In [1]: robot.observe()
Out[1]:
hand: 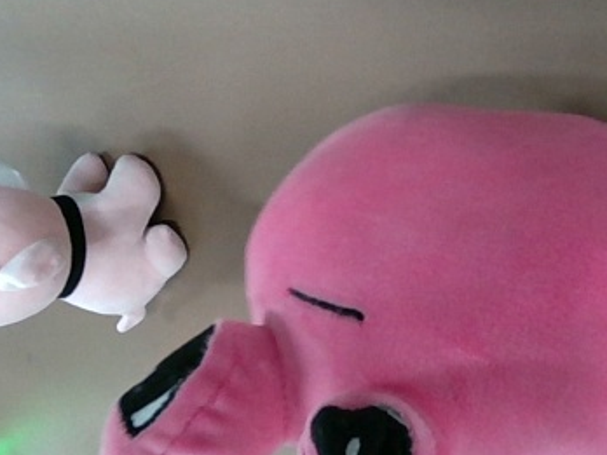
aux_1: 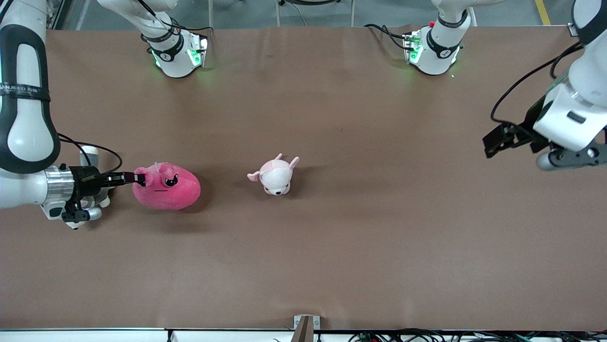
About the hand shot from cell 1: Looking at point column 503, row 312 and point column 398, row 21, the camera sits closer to point column 503, row 312.
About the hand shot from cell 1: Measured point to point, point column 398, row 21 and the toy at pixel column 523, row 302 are 22.4 cm apart.
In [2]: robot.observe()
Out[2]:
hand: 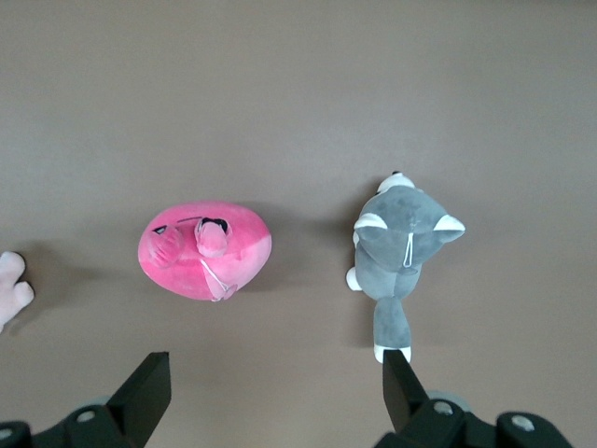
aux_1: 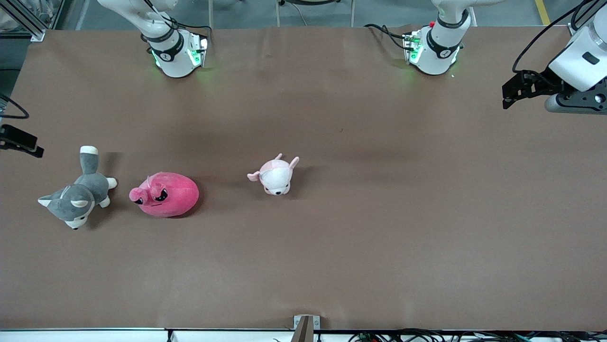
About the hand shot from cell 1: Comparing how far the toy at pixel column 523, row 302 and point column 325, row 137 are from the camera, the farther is point column 325, row 137.
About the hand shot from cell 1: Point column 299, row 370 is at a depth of 18.9 cm.
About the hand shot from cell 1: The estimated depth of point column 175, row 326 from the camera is 59.4 cm.
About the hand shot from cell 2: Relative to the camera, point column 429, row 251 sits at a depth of 47.1 cm.
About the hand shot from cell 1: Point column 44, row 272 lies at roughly 41.4 cm from the camera.
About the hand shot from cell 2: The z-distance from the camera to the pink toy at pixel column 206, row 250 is 42.3 cm.
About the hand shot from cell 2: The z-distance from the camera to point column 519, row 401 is 63.7 cm.
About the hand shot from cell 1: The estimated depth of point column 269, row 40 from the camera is 41.4 cm.
